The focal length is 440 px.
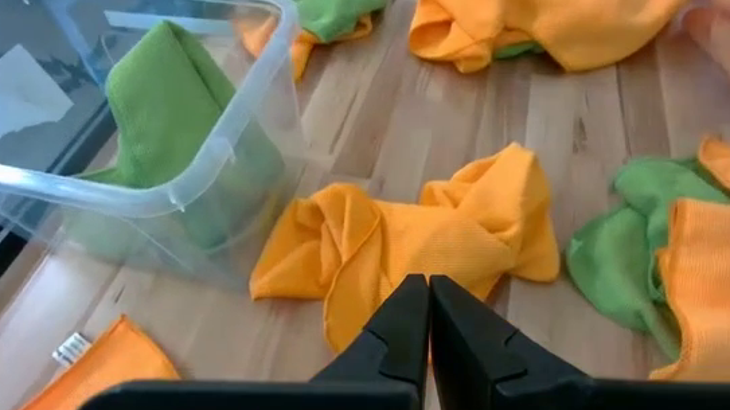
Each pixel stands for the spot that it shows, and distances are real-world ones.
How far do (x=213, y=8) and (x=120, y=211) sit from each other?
0.181 metres

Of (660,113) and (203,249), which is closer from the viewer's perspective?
(203,249)

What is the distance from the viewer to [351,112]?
453 millimetres

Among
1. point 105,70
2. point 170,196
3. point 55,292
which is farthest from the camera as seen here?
point 105,70

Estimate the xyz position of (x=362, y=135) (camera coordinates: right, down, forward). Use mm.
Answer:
(-2, -68, 433)

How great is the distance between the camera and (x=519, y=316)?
31.4cm

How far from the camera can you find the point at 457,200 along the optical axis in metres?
0.339

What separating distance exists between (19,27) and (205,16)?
6.26 inches

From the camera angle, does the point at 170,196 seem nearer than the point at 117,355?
Yes

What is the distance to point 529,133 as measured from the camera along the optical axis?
415 millimetres

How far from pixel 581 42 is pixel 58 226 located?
0.502m

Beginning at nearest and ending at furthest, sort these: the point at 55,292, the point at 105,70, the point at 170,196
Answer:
1. the point at 170,196
2. the point at 55,292
3. the point at 105,70

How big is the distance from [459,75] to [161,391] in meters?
0.478

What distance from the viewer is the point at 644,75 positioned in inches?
17.56

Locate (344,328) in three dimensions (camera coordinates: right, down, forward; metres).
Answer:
(-0.013, 0.082, 0.285)

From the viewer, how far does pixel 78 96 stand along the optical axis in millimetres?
419

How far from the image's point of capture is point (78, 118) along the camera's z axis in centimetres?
42.5

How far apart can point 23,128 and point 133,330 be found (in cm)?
19.8

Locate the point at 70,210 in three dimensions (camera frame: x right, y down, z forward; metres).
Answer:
(-0.187, 0.004, 0.288)

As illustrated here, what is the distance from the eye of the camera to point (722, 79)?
1.415ft

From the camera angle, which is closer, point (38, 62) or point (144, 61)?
point (144, 61)

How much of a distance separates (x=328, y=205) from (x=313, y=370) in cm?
11.8

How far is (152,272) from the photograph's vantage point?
0.363m
